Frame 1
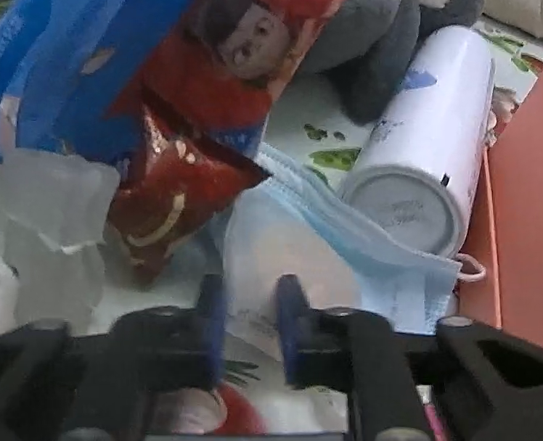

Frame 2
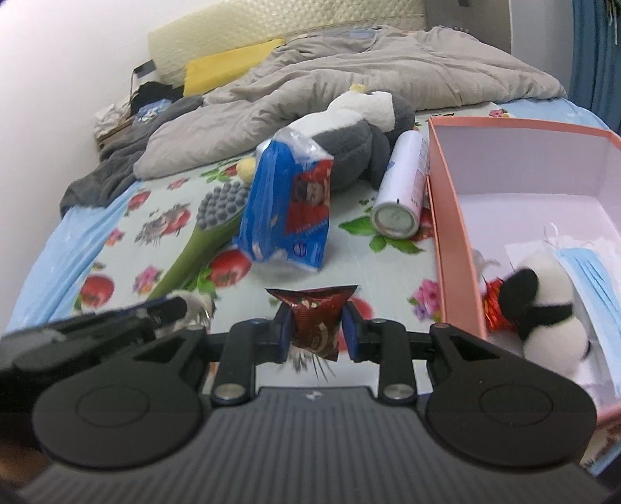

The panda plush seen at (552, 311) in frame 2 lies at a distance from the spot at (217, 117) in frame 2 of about 765 mm.
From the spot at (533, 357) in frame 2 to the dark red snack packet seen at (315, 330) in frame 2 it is 162 mm.
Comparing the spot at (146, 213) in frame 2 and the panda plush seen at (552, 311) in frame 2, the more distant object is the spot at (146, 213) in frame 2.
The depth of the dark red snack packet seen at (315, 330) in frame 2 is 142 mm.
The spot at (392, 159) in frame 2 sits 390 mm from the camera.
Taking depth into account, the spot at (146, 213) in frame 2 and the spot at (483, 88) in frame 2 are 833 mm apart.
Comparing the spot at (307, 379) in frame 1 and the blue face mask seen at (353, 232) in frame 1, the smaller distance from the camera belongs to the spot at (307, 379) in frame 1.
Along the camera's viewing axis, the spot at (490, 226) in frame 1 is 240 mm out.
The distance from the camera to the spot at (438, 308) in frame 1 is 221 mm.
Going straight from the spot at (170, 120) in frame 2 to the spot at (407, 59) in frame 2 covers 783 mm.
